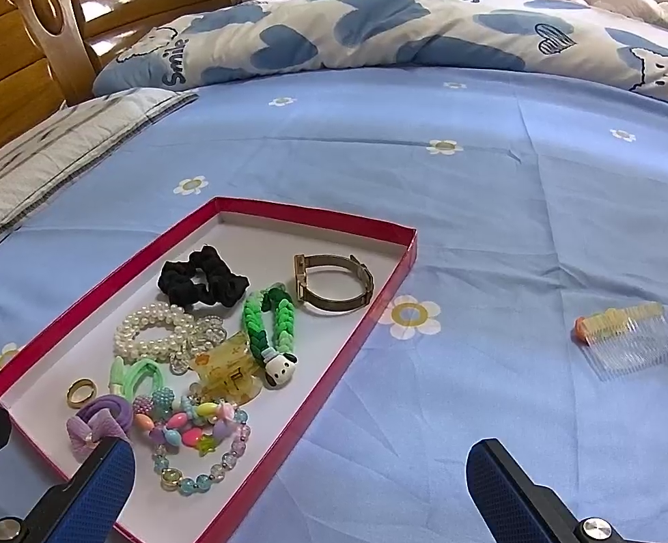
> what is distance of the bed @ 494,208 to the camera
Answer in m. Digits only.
0.390
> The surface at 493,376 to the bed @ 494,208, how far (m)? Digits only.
0.204
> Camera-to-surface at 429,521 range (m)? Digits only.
0.172
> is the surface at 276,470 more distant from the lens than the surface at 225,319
no
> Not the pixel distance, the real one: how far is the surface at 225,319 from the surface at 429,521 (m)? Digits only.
0.200
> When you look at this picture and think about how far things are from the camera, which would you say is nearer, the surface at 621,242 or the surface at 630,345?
surface at 630,345
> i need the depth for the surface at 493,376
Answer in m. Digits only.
0.240
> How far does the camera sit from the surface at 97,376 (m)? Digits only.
0.260
